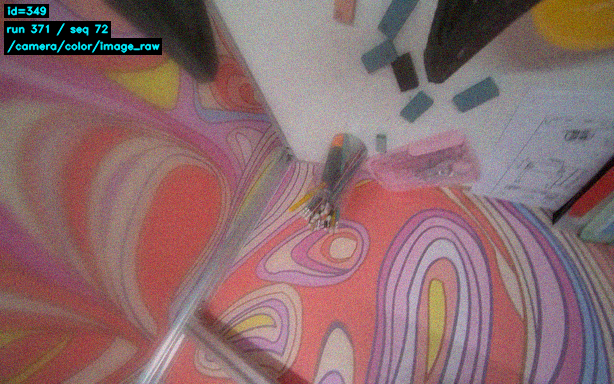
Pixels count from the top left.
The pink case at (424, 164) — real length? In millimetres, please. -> Around 196 mm.
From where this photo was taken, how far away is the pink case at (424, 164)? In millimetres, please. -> Around 405 mm.
